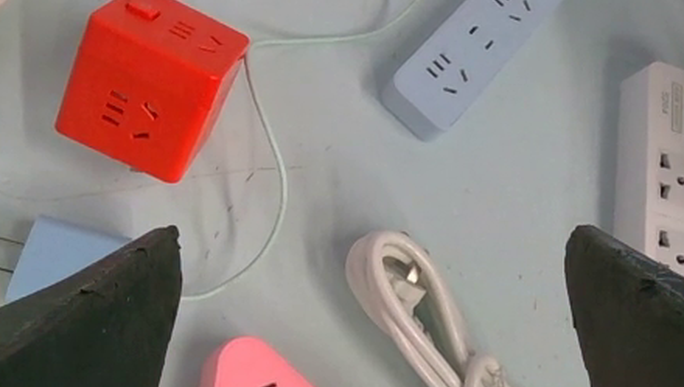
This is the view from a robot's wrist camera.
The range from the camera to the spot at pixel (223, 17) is 37.6cm.
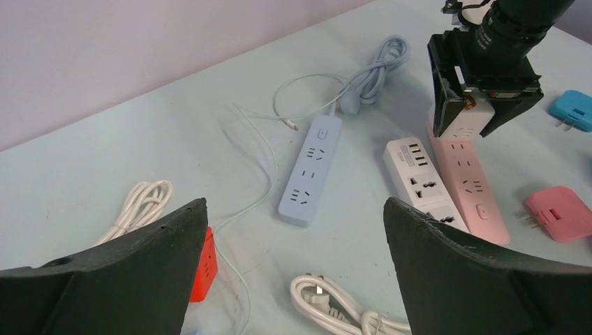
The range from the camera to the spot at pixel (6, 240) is 40.5cm.
